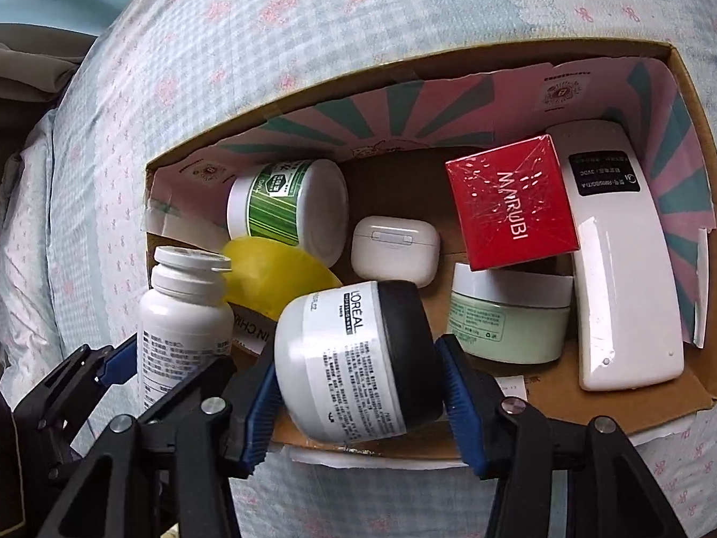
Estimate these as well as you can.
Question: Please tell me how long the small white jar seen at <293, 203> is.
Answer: It's about 7.7 centimetres long.

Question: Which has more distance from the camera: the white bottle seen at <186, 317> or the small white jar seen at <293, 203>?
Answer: The small white jar is further.

